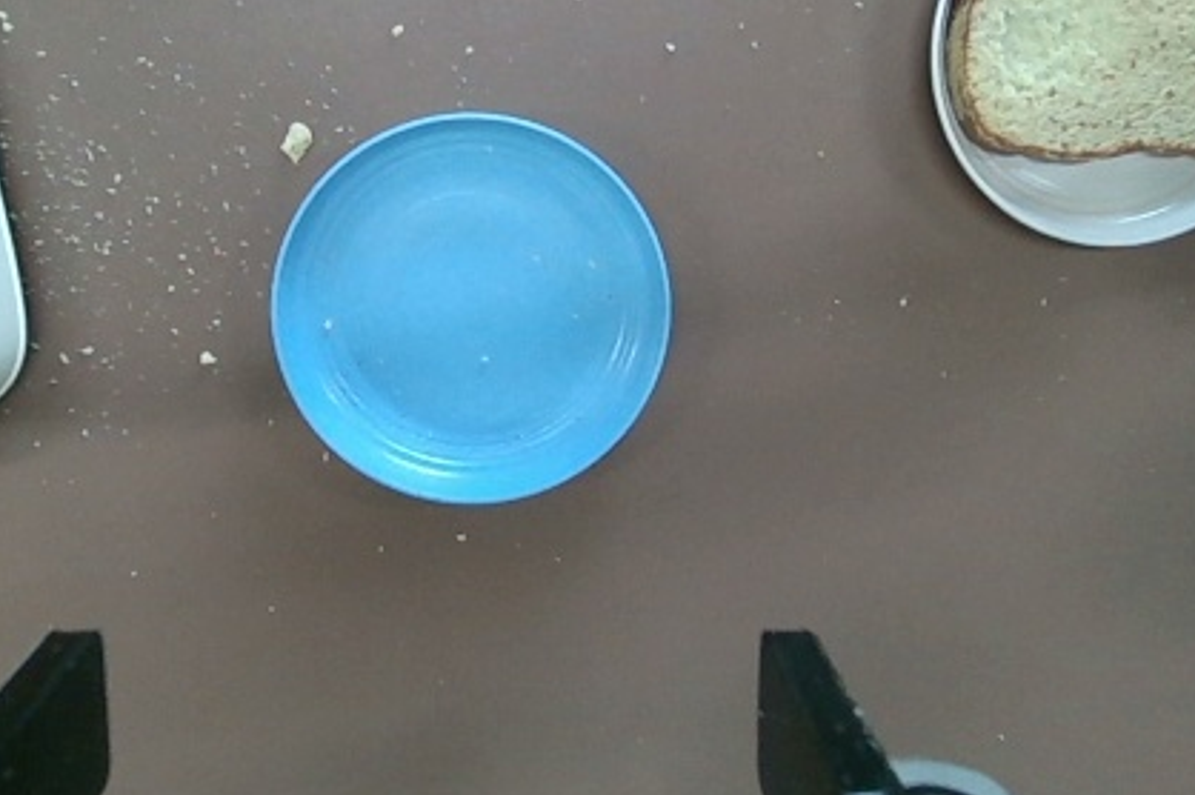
the depth at the blue plate?
Answer:
56.9 cm
Could you tell me the width of the blue plate?
Answer:
20.0 cm
